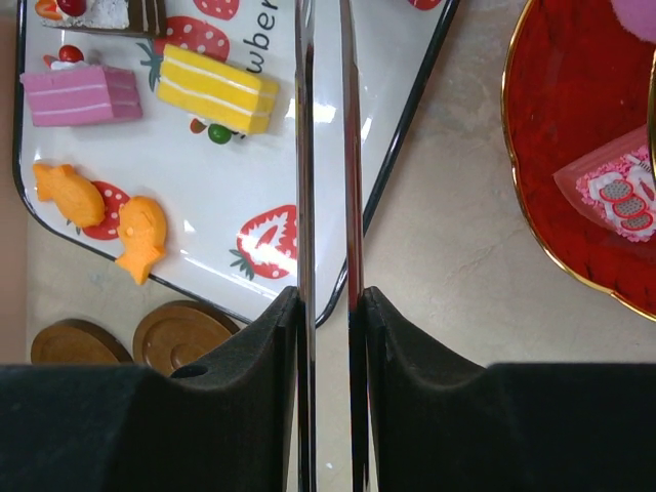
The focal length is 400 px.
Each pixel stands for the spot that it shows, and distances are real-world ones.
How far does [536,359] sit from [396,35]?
224mm

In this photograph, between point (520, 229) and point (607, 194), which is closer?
point (607, 194)

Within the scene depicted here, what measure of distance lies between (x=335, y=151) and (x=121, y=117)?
0.14 meters

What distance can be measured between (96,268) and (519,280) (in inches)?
12.90

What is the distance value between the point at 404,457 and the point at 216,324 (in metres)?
0.26

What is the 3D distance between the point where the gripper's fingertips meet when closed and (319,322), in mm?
133

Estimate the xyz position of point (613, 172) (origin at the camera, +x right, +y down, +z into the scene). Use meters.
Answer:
(0.132, -0.037, 0.189)

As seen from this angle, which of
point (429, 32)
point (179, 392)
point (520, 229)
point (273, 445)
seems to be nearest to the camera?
point (179, 392)

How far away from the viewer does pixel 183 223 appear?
0.30m

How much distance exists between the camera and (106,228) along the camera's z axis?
31.1cm

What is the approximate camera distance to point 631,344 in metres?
0.25

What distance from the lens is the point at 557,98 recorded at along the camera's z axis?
21.6 centimetres

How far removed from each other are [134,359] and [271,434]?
317 millimetres

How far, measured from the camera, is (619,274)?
0.22 m

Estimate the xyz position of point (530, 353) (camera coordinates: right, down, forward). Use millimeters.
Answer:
(132, 69, 269)

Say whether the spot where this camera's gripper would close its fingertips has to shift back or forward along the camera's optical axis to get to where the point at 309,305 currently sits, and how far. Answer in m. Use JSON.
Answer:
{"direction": "back", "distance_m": 0.018}

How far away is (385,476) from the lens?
0.285 ft

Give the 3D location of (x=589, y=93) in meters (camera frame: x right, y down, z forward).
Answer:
(0.137, -0.085, 0.214)

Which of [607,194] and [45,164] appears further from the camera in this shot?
[45,164]

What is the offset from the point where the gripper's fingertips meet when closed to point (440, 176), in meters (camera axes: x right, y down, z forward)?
(0.066, -0.062, 0.098)

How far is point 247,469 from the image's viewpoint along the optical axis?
6.7cm

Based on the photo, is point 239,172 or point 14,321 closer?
point 239,172

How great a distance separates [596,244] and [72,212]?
1.155 feet

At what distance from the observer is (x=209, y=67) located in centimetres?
23.0

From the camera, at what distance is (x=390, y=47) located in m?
0.23

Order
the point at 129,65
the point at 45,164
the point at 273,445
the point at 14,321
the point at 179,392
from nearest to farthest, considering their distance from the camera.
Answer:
1. the point at 179,392
2. the point at 273,445
3. the point at 129,65
4. the point at 45,164
5. the point at 14,321

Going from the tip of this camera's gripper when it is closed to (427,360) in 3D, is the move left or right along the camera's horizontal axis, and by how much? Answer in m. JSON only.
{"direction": "right", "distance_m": 0.020}
